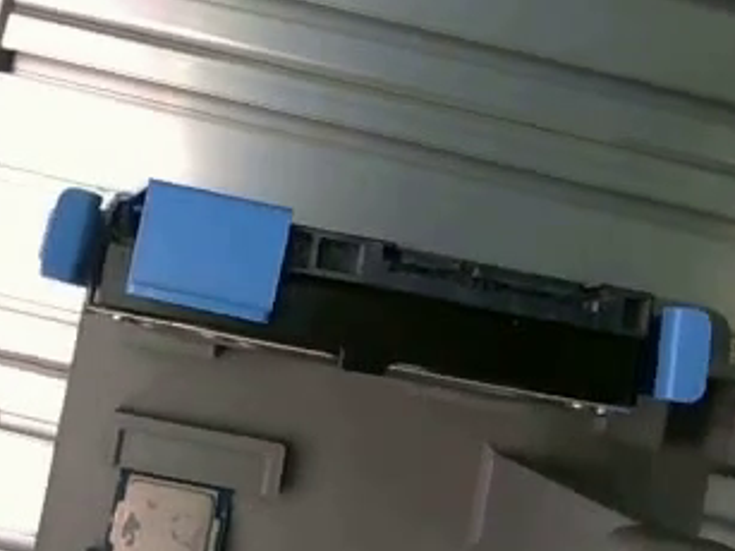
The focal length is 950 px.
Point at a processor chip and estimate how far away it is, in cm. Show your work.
Position in the image: (163, 533)
Endpoints: (111, 523), (219, 542)
Apparent span = √((219 - 111)² + (542 - 523)²) = 110 px
Actual span ≈ 3.6 cm
Depth = focal length · actual span / apparent span = 950 · 3.6 / 110 = 31.1 cm
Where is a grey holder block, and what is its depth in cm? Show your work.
Position in the image: (207, 456)
Endpoints: (113, 438), (280, 471)
Apparent span = √((280 - 113)² + (471 - 438)²) = 170 px
Actual span ≈ 5.5 cm
Depth = focal length · actual span / apparent span = 950 · 5.5 / 170 = 30.7 cm
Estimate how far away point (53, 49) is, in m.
0.33
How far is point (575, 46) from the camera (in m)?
0.33
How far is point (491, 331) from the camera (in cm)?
17.1
